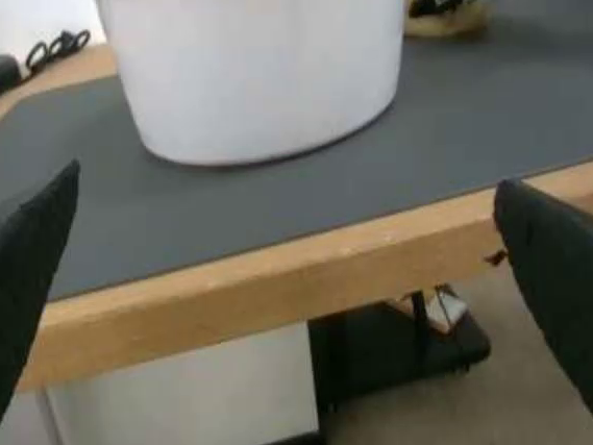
what depth is the surface at [244, 207] at
Write numbers in words.
Answer: Twenty-eight centimetres
I'd like the distance from the camera to the surface at [205, 397]. Write numbers in words.
Answer: One hundred eight centimetres
What depth would a depth sensor at the camera report for the surface at [309, 245]? Write numbers in words.
Answer: Twenty-five centimetres
What's the 3D distance the surface at [517, 245] to the surface at [309, 245]? Write numbers in words.
Answer: Fourteen centimetres
Need depth of the surface at [590, 367] from the camera. Write numbers in words.
Answer: Ten centimetres
Give me the direct distance from the surface at [590, 367] to the surface at [92, 354]. Write numbers in words.
Answer: Twenty-one centimetres
